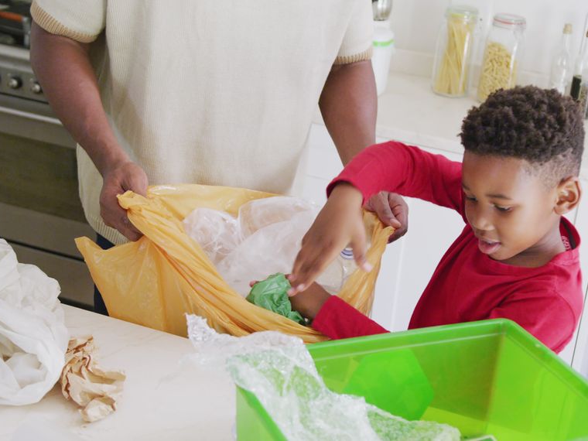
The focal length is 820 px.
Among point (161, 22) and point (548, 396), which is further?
point (161, 22)

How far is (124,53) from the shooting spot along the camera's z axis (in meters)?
1.26

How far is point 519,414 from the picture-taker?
0.81 m

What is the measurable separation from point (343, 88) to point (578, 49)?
1.02 meters

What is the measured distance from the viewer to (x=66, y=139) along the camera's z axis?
2100 mm

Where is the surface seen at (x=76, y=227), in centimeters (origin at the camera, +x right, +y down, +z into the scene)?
(-58, 2, 222)

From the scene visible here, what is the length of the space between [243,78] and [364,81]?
0.23 m

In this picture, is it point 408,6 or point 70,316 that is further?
point 408,6

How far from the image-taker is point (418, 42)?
2.33 metres

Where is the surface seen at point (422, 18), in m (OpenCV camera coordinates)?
(0.36, -0.57, 2.29)

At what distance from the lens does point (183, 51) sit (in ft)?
4.08

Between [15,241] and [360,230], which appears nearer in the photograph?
[360,230]

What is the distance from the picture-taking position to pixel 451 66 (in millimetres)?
2141

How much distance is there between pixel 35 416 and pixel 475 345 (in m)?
0.47

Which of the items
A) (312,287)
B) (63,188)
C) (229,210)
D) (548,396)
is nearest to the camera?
(548,396)

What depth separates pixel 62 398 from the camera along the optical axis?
3.00ft

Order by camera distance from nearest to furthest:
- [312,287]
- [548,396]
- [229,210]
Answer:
[548,396]
[312,287]
[229,210]

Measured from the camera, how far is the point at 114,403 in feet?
2.91

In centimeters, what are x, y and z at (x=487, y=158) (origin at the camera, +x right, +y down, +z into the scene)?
(21, -7, 89)

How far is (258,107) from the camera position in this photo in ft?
4.30

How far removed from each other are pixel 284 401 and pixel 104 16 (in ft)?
2.44

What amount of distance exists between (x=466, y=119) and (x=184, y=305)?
0.45 meters

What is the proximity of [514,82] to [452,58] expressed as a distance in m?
0.17
